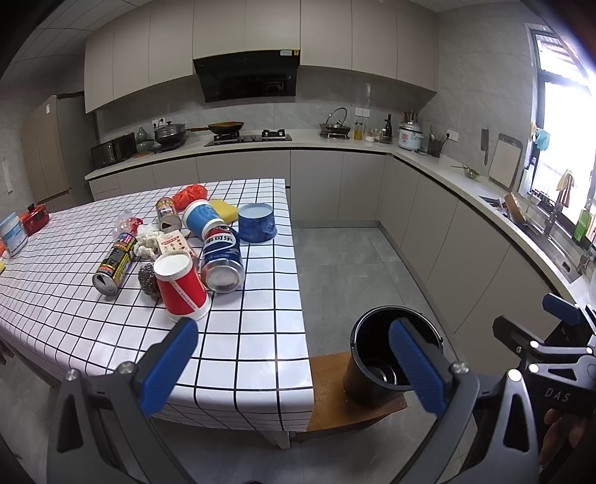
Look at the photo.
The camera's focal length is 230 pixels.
width (the blue cup at (257, 227)) - 0.069 meters
the red paper cup at (185, 296) / the white-tiled island at (247, 377) distance - 0.123 meters
true distance the blue cup at (257, 227) to the black trash bin at (375, 378) - 0.385 meters
